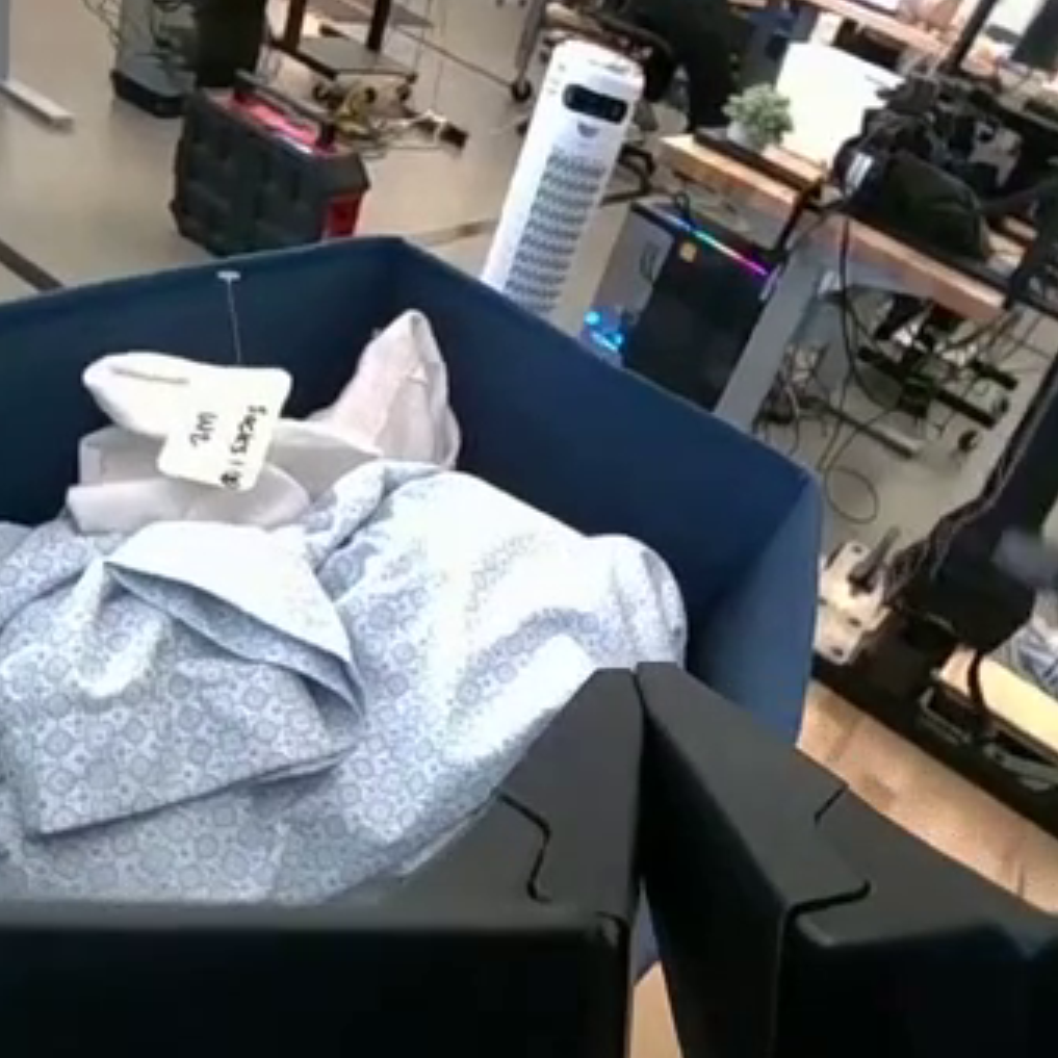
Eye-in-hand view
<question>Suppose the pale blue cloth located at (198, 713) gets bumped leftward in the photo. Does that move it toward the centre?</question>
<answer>No.</answer>
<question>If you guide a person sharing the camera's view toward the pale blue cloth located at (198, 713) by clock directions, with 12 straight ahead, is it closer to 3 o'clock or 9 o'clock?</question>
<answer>9 o'clock.</answer>
